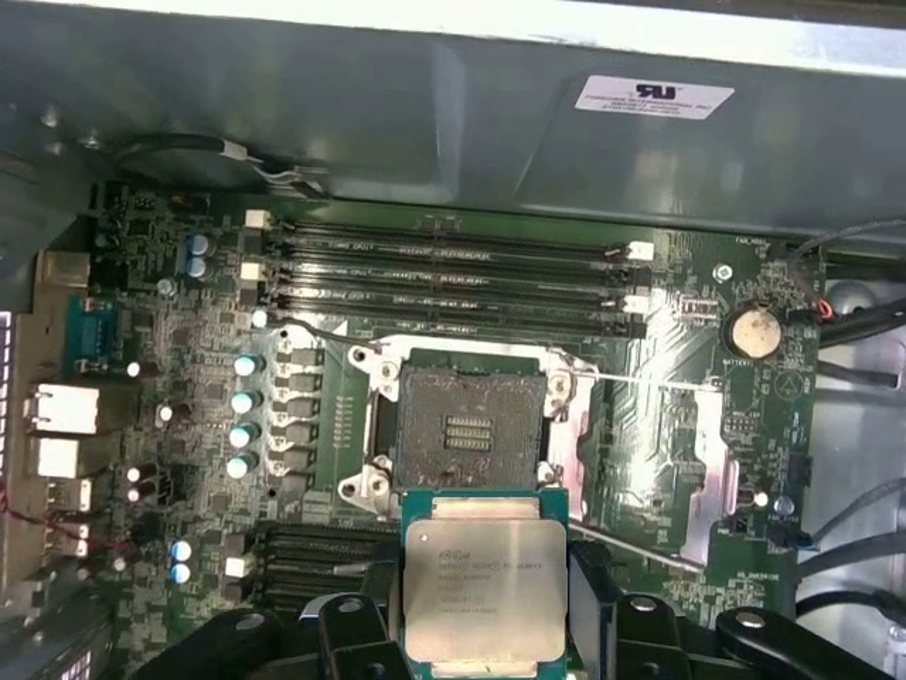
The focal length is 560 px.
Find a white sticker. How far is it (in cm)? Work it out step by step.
Position in the image: (620, 95)
Edges: (582, 91), (721, 104)
Size in pixels = sqrt((721 - 582)**2 + (104 - 91)**2) = 140 px
Real size ~ 3.0 cm
Depth = focal length * real size / size in pixels = 560 * 3.0 / 140 = 12.0 cm
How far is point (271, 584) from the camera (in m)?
0.230
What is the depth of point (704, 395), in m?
0.233
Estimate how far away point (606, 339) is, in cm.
23.2
